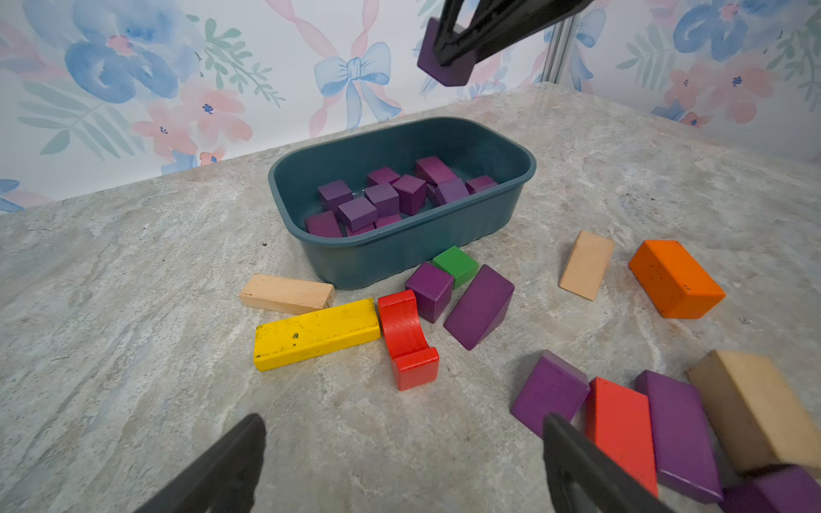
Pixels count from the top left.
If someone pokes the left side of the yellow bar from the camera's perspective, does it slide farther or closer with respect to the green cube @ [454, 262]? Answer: closer
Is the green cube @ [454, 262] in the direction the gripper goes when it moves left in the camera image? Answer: no
